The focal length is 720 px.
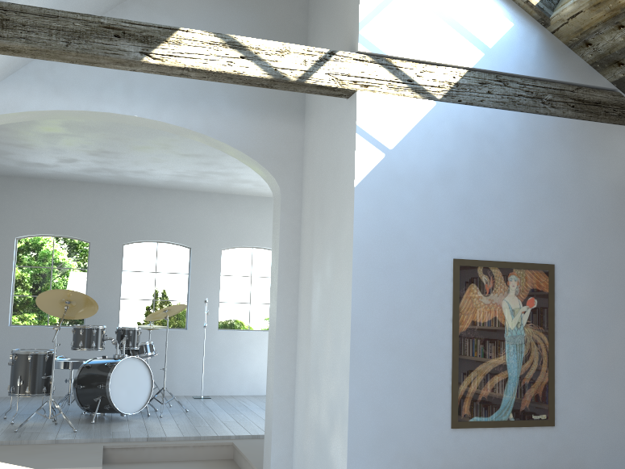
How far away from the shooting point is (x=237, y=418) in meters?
8.14

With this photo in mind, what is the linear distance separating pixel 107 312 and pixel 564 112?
23.6 feet

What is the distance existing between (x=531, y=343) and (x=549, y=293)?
1.16 ft

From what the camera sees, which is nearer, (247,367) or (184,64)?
(184,64)

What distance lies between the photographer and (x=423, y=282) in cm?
440

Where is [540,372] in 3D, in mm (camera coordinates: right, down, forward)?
(1476, 892, 4556)

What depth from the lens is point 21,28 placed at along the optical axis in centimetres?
393

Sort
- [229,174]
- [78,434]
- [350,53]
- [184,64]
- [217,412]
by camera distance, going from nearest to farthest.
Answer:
[184,64], [350,53], [78,434], [217,412], [229,174]

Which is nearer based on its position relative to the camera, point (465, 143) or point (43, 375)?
point (465, 143)

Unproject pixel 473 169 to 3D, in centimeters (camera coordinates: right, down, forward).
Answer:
(104, -42, 457)

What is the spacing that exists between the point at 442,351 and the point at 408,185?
1.05 metres

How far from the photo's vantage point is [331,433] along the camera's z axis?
4.47m

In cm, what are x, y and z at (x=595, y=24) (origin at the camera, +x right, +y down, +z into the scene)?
(182, -134, 453)

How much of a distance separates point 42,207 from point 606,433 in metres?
7.92

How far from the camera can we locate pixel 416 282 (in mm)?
4388

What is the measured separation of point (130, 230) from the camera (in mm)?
10237

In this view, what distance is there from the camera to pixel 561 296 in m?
4.66

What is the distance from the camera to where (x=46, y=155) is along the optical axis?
843 cm

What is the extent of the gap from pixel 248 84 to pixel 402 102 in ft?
3.14

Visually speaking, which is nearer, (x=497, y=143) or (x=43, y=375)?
(x=497, y=143)

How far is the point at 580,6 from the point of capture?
4.47m

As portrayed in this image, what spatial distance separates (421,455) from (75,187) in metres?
7.30

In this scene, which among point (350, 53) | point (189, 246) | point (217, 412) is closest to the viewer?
point (350, 53)
